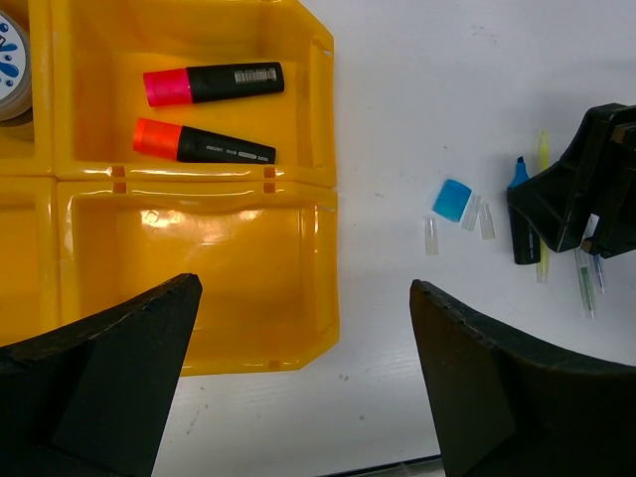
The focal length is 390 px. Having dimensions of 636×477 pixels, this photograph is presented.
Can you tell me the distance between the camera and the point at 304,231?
0.310m

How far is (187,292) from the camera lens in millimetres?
139

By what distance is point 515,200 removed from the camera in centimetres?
33.0

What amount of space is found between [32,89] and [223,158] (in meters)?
0.121

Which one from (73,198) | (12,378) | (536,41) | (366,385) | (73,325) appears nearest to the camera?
(12,378)

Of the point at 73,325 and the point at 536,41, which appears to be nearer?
the point at 73,325

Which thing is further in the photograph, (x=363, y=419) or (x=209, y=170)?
(x=363, y=419)

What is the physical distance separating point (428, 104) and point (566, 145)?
149 millimetres

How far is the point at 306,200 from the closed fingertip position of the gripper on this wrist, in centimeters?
13.0

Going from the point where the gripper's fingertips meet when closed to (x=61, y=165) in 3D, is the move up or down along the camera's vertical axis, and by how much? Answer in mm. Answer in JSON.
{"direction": "up", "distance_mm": 60}

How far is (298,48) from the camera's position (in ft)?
0.979

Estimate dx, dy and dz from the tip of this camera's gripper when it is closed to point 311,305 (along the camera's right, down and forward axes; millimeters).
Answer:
(1, 31, 147)

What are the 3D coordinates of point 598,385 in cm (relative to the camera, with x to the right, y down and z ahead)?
(3.5, 1.8, 4.9)

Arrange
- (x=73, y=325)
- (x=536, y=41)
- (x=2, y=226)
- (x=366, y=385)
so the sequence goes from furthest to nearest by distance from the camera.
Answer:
(x=536, y=41) → (x=366, y=385) → (x=2, y=226) → (x=73, y=325)

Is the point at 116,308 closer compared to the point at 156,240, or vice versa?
the point at 116,308

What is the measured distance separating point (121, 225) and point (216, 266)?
0.078 metres

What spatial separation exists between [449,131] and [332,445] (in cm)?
29.7

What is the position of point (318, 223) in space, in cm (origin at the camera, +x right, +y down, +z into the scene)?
(0.0, -1.4, 28.7)

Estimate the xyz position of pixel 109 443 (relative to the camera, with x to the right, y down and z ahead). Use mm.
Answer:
(-48, 47, 89)

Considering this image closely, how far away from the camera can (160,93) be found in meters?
0.289

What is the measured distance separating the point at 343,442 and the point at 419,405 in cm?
7.6

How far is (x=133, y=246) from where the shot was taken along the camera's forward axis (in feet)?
0.990

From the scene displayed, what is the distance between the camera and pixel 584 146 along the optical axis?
0.242 metres

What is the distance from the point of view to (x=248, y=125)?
0.316m

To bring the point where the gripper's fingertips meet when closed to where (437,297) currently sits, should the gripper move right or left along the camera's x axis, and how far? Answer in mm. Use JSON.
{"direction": "right", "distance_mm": 43}

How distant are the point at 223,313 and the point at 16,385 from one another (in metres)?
0.258

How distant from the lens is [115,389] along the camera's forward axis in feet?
0.299
